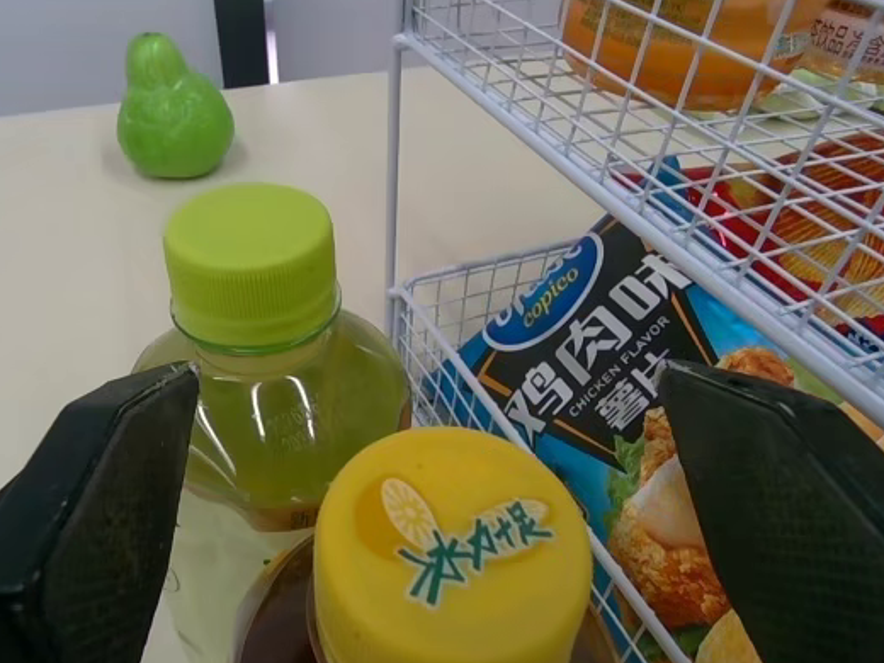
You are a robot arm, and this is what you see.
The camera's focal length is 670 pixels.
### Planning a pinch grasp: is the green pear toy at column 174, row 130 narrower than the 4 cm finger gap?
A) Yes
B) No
B

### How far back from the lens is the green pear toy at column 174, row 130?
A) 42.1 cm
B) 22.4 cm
A

